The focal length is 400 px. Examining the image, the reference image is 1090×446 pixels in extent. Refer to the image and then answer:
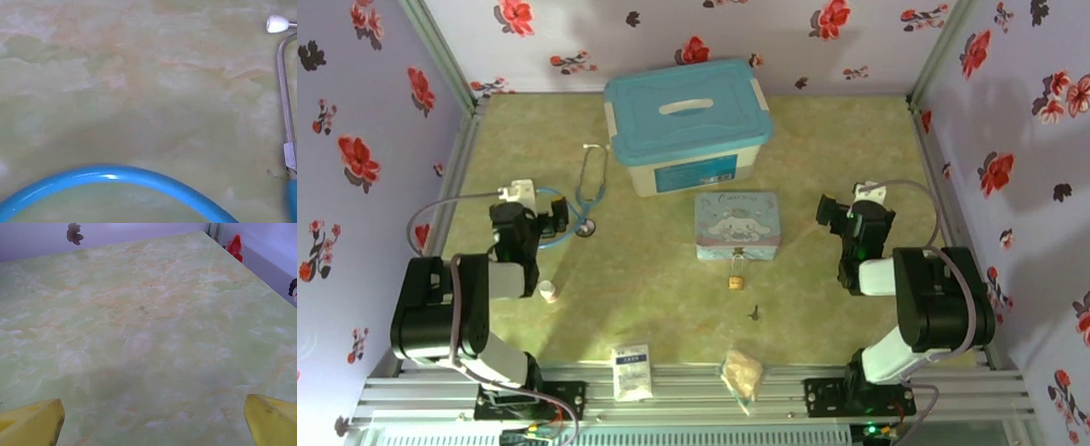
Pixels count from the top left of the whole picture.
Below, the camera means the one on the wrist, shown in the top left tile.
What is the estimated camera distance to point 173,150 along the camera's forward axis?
21.0 centimetres

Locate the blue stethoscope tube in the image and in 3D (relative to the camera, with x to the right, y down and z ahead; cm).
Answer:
(119,174), at (-1.4, 3.0, 19.0)

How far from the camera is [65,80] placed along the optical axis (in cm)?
24.5

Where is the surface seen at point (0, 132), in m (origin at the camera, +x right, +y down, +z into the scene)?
(-0.083, 0.012, 0.215)

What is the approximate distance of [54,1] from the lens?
0.31 meters

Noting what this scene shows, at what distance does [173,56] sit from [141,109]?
0.171 ft

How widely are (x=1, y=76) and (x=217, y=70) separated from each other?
137 mm

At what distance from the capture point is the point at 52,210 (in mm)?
183

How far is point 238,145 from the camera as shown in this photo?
214 millimetres

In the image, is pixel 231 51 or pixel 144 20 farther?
pixel 144 20

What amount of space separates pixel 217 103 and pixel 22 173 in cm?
11.6

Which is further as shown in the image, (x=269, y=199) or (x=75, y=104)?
(x=75, y=104)

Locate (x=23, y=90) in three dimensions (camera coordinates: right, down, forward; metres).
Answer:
(-0.077, -0.013, 0.237)

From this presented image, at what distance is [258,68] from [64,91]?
4.80 inches

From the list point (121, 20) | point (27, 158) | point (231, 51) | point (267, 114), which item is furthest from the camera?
point (121, 20)

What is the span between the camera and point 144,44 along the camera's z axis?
27.0 cm

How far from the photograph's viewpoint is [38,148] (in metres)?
0.21

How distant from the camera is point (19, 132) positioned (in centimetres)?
21.4
